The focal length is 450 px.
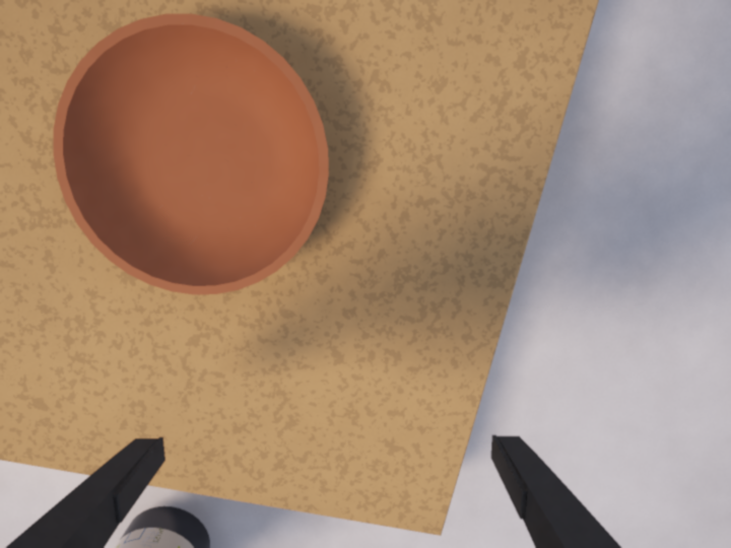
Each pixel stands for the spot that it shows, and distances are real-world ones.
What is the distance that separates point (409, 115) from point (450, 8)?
0.037m

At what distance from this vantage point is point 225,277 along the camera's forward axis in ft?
0.502

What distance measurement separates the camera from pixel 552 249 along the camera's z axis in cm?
21.2

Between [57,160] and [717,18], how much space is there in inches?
10.32

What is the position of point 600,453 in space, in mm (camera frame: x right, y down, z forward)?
(123, 94, 236)

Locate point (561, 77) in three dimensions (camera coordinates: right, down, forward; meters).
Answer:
(0.069, -0.069, 0.157)

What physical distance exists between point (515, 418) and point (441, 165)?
5.56 inches

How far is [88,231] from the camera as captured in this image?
14.5 centimetres

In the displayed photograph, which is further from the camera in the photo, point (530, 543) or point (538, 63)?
point (530, 543)

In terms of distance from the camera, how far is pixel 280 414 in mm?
183

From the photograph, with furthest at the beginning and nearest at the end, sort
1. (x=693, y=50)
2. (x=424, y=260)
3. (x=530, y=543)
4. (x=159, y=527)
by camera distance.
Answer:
(x=530, y=543) > (x=159, y=527) > (x=693, y=50) > (x=424, y=260)

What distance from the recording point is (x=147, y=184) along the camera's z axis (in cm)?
15.8

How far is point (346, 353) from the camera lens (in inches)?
6.99

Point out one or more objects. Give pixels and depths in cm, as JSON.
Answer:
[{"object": "box", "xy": [349, 316], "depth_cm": 17.4}, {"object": "bowl", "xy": [190, 153], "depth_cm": 15.6}]

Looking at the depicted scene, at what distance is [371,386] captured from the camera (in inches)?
7.11

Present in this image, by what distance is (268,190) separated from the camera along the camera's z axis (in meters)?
0.159

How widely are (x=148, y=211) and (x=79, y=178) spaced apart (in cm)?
2.3

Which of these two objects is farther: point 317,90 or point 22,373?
point 22,373
